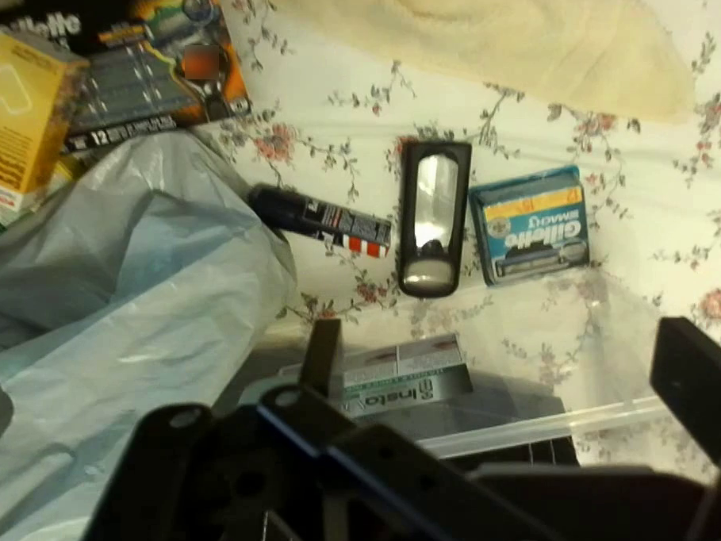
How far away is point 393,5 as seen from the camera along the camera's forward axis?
0.437 metres

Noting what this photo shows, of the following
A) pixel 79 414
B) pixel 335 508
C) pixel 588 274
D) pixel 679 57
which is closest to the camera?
pixel 335 508

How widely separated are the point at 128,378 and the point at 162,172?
19.1 centimetres

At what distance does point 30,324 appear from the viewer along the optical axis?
502 mm

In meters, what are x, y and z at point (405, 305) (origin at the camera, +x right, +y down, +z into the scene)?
(0.046, 0.036, 0.585)

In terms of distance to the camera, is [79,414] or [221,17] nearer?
[79,414]

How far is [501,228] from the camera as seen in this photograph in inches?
20.16

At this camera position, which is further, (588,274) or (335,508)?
(588,274)

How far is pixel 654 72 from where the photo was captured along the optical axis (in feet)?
1.498

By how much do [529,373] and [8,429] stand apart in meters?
0.463

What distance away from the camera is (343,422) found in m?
0.105

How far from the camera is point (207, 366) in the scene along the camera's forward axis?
0.413 meters

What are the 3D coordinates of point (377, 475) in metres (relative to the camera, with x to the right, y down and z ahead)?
(0.003, 0.030, 0.086)

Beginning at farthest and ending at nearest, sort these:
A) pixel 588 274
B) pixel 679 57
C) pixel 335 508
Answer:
1. pixel 588 274
2. pixel 679 57
3. pixel 335 508

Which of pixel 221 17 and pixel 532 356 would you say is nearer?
pixel 221 17

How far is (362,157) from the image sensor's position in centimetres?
52.2

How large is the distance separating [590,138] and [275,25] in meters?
0.285

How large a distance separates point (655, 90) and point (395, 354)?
30.6 centimetres

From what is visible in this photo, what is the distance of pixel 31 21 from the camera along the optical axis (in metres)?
0.474

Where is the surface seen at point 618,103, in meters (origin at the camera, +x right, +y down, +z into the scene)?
(0.216, -0.140, 0.477)

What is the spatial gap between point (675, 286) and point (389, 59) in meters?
0.348

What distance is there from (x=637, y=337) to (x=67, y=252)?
53.5 cm

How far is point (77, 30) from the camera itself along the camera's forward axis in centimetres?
47.6
